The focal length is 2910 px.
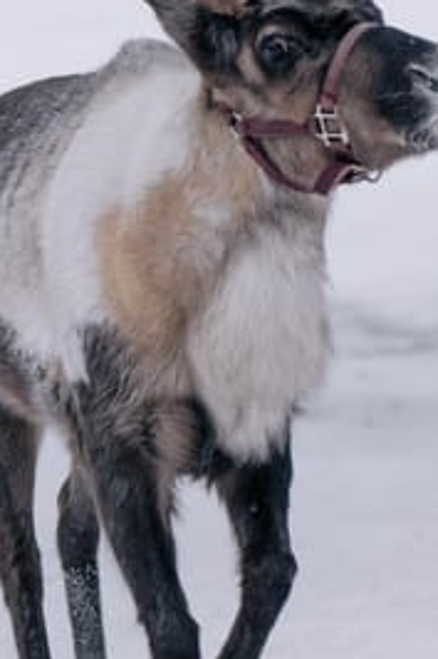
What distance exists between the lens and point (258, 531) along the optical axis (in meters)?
6.24

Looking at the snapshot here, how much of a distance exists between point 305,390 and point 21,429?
1239 mm

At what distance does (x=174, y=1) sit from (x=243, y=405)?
2.77 ft

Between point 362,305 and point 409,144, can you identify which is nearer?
point 409,144

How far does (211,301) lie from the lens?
5.97 m

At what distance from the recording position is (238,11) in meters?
5.98

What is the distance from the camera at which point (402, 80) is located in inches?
226

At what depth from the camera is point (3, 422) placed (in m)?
7.11

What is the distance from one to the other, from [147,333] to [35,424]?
3.78ft

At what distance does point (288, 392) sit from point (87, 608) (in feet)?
3.76

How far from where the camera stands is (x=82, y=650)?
6861 mm

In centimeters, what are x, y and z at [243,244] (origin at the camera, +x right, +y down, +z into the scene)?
(5, -18, 598)

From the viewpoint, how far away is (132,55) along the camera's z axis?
6684mm

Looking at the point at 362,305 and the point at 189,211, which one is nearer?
the point at 189,211

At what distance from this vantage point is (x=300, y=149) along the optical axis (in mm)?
5966

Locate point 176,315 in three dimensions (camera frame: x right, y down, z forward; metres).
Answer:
(-0.09, -0.03, 6.02)

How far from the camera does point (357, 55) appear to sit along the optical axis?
5838mm

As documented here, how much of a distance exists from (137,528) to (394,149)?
97 centimetres

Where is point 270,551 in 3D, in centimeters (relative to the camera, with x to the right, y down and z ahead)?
(11, 47, 623)

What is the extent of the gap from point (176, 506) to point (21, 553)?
910 millimetres

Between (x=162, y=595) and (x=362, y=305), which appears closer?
(x=162, y=595)
